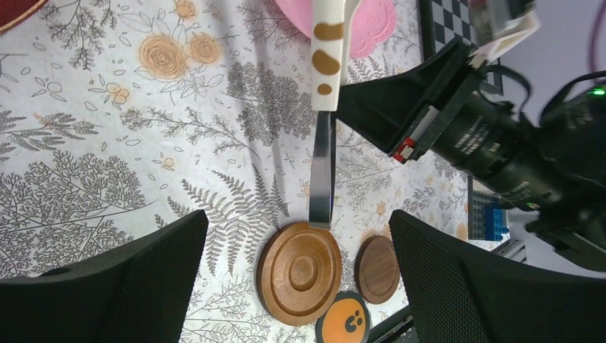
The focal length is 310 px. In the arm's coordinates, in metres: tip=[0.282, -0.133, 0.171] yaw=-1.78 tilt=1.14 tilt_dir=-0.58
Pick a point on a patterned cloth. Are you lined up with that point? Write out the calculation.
Patterned cloth: pixel (159, 118)
Where the gripper would land, going straight down: (192, 215)
Gap right in the picture ≈ -0.034 m
Gap up in the picture ≈ 0.083 m
Picture right, in the arm's axes = (cos(yaw), sin(yaw)) = (cos(-1.78), sin(-1.78)) = (-0.208, -0.978)
Picture up, in the arm's axes = (-sin(yaw), cos(yaw)) = (0.978, -0.208)
Move = gap right * picture right + gap up * picture up = -0.034 * (-0.208, -0.978) + 0.083 * (0.978, -0.208) = (0.088, 0.016) m
Target = tip + move = (0.282, -0.133) + (0.088, 0.016) = (0.370, -0.117) m
Distance to move = sqrt(0.088^2 + 0.016^2) = 0.089 m
Lined up (within 0.02 m)? 0.089 >= 0.02, so no
